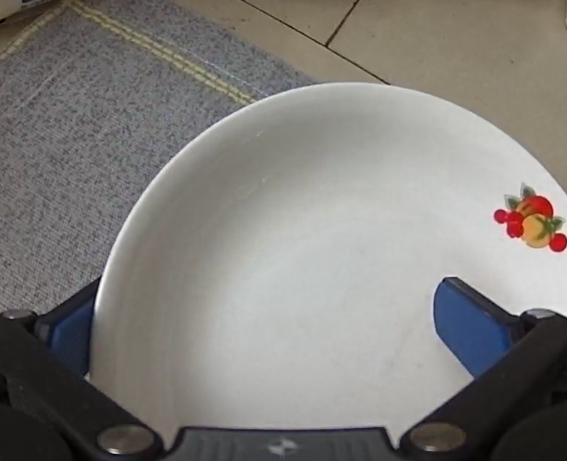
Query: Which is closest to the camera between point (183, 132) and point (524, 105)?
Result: point (183, 132)
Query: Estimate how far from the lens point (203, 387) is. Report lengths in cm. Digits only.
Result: 14.1
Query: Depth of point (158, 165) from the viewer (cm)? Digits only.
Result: 20.9
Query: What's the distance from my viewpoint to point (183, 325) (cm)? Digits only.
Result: 14.4
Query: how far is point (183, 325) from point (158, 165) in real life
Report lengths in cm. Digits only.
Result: 8.6
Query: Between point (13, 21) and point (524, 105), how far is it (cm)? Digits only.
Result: 28.7
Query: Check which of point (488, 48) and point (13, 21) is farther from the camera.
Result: point (488, 48)
